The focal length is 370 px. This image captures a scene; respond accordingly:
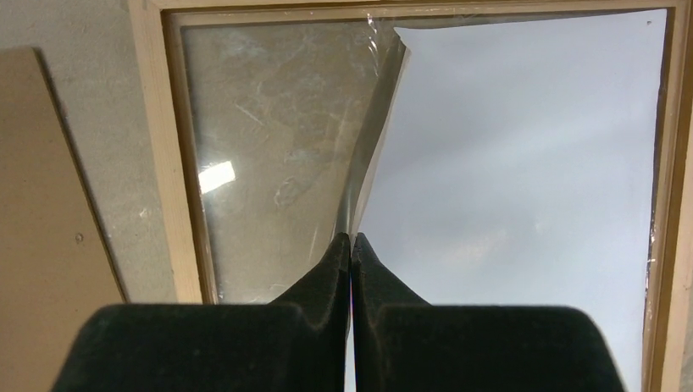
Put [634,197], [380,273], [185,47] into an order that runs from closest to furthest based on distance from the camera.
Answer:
[380,273] < [185,47] < [634,197]

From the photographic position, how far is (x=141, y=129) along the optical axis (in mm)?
214

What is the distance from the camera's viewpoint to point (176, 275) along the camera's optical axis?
8.47 inches

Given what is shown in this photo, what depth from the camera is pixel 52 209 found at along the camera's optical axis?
216 mm

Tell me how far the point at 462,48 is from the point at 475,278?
0.490ft

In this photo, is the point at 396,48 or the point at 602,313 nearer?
the point at 396,48

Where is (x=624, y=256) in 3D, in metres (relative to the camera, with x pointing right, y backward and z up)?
(0.199, -0.256, -0.044)

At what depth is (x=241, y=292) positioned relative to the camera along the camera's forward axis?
9.22 inches

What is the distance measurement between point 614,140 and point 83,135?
33.1cm

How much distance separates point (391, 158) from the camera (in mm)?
229

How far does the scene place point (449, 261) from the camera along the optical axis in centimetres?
24.4

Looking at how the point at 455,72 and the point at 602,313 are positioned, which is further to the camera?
the point at 602,313

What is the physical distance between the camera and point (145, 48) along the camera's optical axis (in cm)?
19.4

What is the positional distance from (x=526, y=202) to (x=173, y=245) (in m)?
0.223

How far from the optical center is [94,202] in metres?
0.220

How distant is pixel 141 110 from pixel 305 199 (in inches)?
4.20

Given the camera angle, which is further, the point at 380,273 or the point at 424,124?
the point at 424,124

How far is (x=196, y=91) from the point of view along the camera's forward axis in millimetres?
212

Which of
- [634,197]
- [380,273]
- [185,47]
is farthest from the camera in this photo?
[634,197]

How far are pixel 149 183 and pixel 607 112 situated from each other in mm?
293

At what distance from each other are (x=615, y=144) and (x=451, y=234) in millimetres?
126

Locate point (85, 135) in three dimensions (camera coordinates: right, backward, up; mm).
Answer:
(-149, -212, 35)

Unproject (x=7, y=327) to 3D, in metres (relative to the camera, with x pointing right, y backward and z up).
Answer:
(-0.208, -0.226, -0.081)
